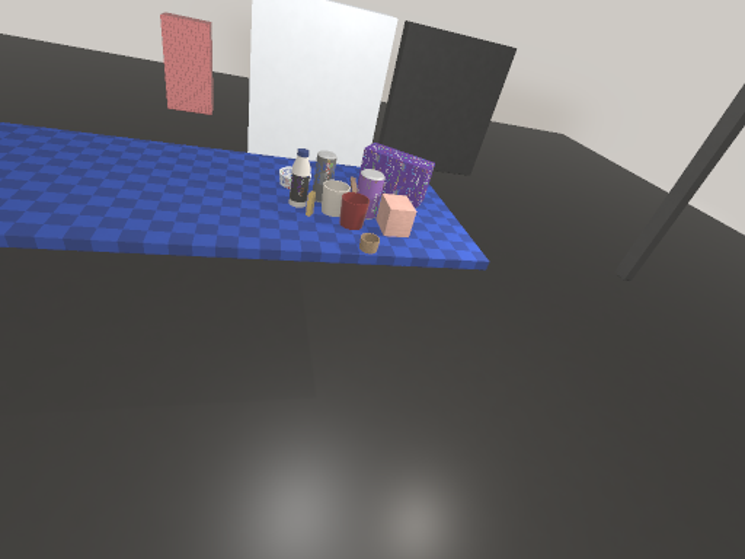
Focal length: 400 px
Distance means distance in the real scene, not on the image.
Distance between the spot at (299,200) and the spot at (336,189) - 4 inches
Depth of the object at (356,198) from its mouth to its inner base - 3 inches
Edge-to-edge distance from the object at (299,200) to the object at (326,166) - 1 inch
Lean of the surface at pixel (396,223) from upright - 0 degrees
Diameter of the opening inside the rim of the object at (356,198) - 3 inches
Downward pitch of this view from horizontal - 35 degrees
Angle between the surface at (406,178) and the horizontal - 90 degrees
